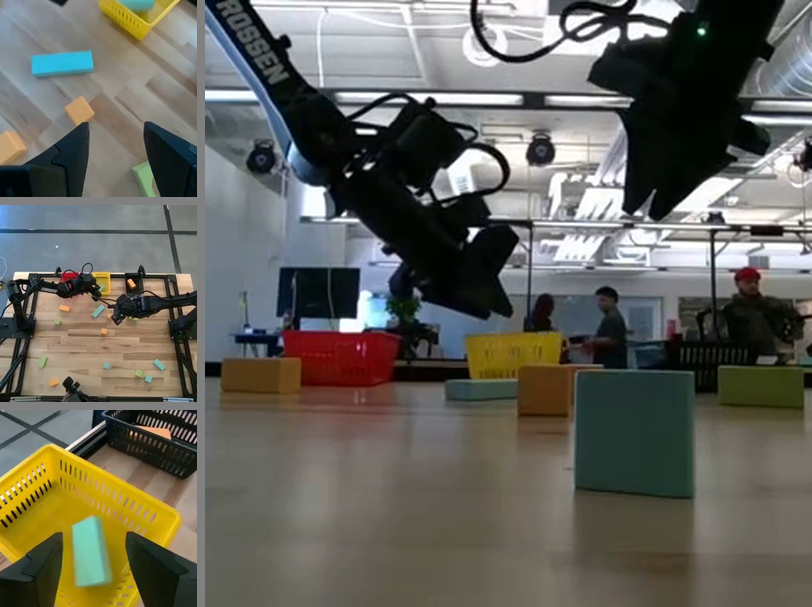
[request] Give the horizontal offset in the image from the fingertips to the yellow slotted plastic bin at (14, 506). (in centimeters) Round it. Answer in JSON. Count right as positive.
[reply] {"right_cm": -8}
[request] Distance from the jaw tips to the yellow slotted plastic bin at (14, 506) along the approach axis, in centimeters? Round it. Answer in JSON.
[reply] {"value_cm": 8}
